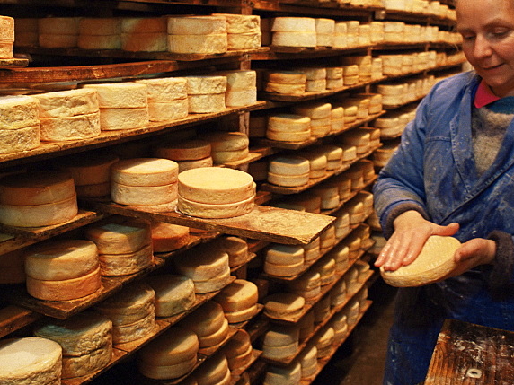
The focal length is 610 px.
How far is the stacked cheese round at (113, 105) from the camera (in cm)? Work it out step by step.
Edges: (82, 87), (147, 87)
Actual size ≈ 23.4 cm
Size in the image = 147 - 82 = 65 px
Distance = focal length * actual size / size in the image = 610 * 23.4 / 65 = 219.6 cm
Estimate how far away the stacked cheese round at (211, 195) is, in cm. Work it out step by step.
Edges: (177, 190), (255, 193)
Actual size ≈ 27.4 cm
Size in the image = sqrt((255 - 177)^2 + (193 - 190)^2) = 78 px
Distance = focal length * actual size / size in the image = 610 * 27.4 / 78 = 214.3 cm
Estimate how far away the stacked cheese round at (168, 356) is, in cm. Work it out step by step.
Edges: (139, 353), (197, 353)
Actual size ≈ 25.6 cm
Size in the image = 197 - 139 = 58 px
Distance = focal length * actual size / size in the image = 610 * 25.6 / 58 = 269.2 cm
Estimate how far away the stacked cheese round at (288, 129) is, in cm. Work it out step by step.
Edges: (267, 126), (310, 129)
Actual size ≈ 25.5 cm
Size in the image = sqrt((310 - 267)^2 + (129 - 126)^2) = 43 px
Distance = focal length * actual size / size in the image = 610 * 25.5 / 43 = 361.7 cm
